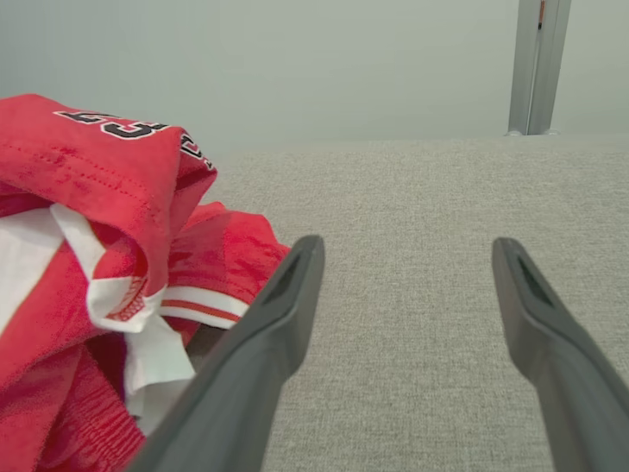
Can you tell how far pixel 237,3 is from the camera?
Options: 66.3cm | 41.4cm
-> 66.3cm
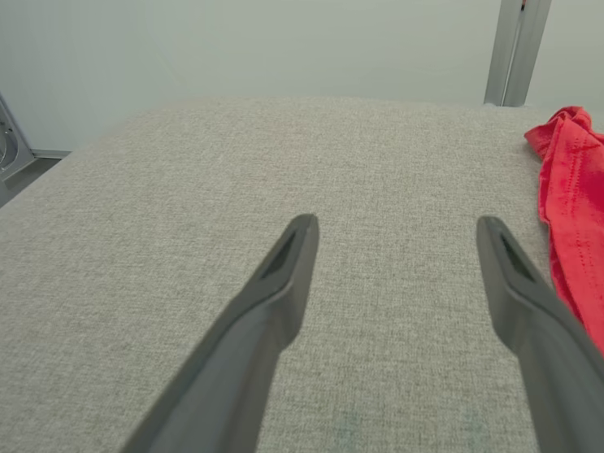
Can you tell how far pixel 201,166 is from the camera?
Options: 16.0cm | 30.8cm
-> 30.8cm
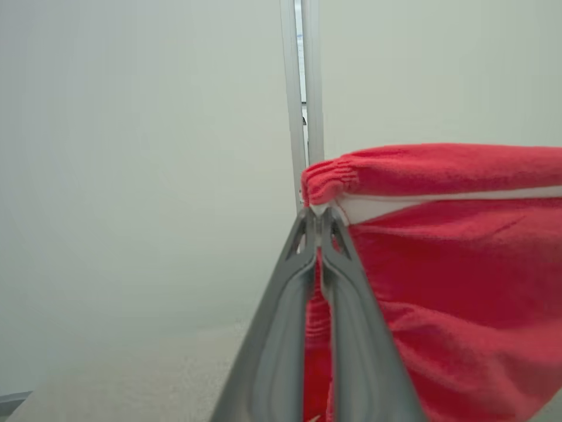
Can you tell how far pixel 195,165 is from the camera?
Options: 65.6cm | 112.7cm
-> 65.6cm
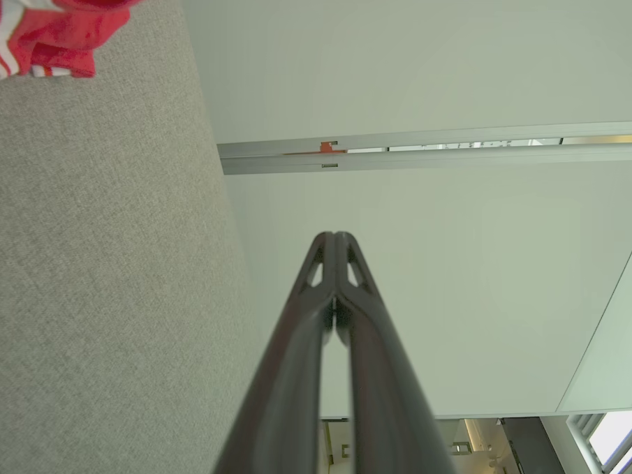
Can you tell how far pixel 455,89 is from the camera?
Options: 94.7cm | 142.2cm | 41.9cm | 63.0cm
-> 63.0cm
